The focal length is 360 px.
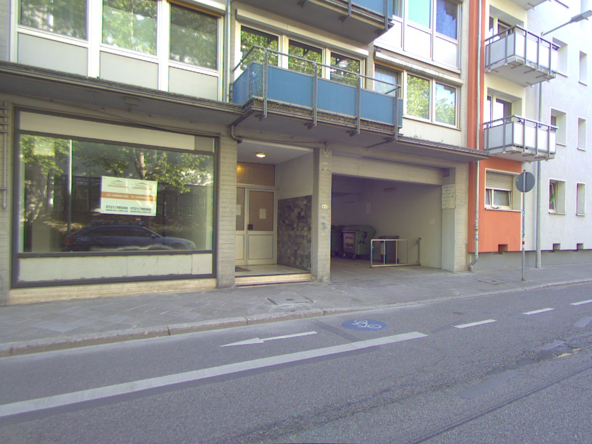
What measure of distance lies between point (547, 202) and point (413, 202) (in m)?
6.46

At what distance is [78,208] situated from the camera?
19232 mm

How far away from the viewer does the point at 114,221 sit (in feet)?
65.6

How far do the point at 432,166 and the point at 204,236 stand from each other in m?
7.92

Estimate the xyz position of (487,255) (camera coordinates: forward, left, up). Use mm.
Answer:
(12706, -6882, -1147)

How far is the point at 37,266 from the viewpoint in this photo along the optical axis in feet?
22.6

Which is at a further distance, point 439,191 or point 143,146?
point 439,191

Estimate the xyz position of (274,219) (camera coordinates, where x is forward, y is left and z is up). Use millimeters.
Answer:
(11572, 664, 66)

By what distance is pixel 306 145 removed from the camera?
31.3 ft

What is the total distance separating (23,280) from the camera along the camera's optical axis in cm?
678

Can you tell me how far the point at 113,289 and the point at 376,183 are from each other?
11.2 m

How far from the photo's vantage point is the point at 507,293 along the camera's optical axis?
8497mm

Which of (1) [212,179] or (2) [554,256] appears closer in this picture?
(1) [212,179]

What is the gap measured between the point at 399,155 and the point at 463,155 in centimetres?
223

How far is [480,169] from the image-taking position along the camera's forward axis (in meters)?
12.2

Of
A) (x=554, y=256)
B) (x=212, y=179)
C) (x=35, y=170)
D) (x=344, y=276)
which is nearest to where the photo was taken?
(x=212, y=179)

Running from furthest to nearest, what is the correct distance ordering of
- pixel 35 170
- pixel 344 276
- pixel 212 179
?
pixel 35 170 → pixel 344 276 → pixel 212 179

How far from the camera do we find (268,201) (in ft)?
38.5

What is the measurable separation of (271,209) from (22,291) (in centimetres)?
653

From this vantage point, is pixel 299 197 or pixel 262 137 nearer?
pixel 262 137

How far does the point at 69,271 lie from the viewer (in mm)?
7112

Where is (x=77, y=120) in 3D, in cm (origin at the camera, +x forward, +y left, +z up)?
(711, 409, 184)

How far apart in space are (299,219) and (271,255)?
6.61 feet
